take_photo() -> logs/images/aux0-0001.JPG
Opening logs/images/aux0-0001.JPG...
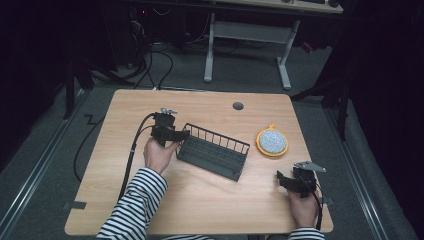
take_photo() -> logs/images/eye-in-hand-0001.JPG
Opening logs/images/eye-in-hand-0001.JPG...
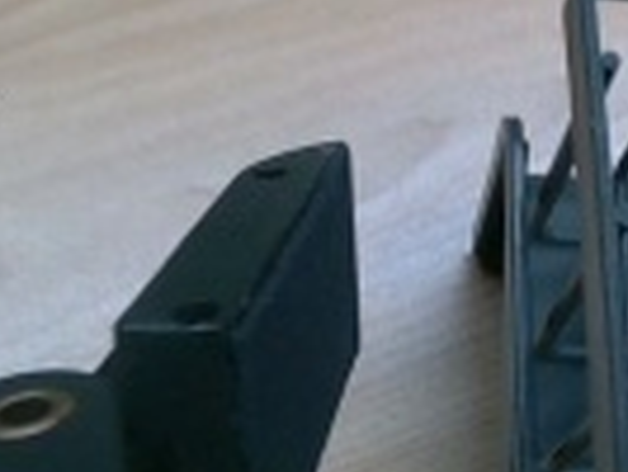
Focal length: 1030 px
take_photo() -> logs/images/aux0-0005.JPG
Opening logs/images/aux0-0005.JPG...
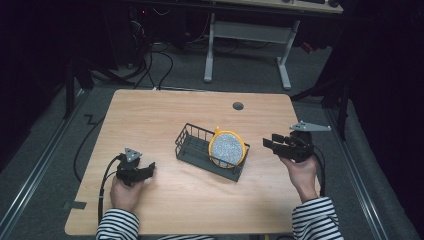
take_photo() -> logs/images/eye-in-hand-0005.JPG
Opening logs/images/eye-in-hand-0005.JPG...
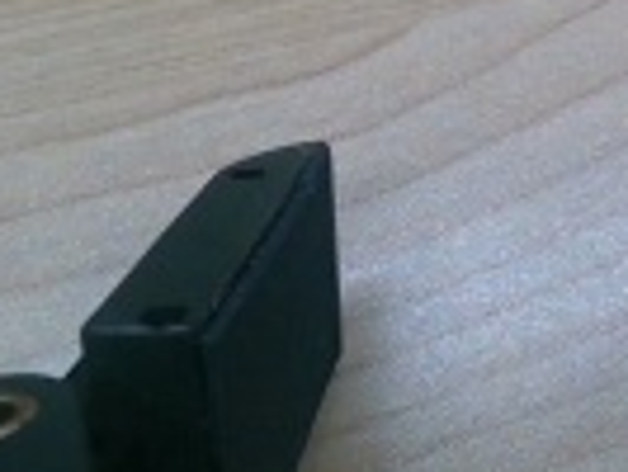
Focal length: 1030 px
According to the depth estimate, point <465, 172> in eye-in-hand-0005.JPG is 12.0 centimeters from the camera.
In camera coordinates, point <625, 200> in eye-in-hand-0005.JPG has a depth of 11.5 centimeters.
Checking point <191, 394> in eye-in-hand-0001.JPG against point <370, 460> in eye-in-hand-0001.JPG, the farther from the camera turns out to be point <370, 460> in eye-in-hand-0001.JPG.
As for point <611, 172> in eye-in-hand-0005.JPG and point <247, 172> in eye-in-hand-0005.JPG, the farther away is point <611, 172> in eye-in-hand-0005.JPG.
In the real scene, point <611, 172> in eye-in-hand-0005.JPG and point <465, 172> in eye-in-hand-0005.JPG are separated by 1.7 centimeters, point to point.
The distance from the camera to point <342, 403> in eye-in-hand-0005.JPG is 11.1 centimeters.
